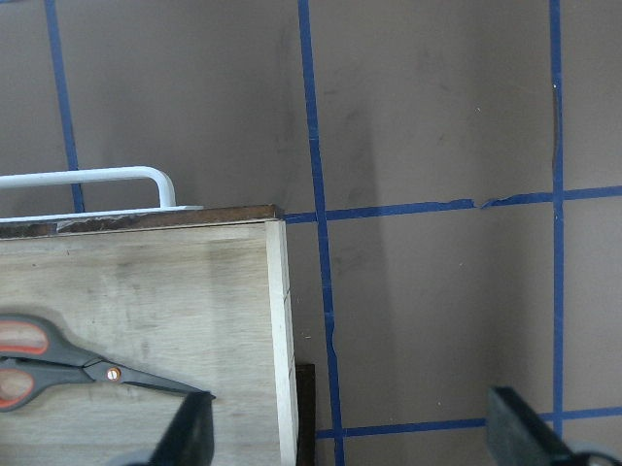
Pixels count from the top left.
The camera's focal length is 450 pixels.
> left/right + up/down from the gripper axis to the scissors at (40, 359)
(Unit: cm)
left 22.5 centimetres and down 5.7 centimetres
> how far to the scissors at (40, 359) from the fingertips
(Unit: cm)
29.6 centimetres
